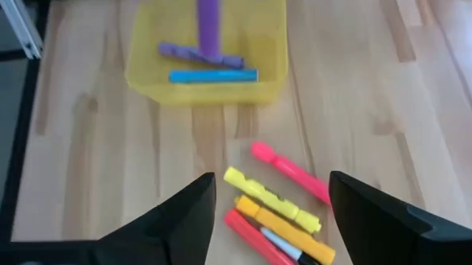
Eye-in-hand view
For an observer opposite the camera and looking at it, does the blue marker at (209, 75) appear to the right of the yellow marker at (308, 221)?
Yes

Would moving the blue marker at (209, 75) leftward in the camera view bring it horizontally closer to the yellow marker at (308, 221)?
No

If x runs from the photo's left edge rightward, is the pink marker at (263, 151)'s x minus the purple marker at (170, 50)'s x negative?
No

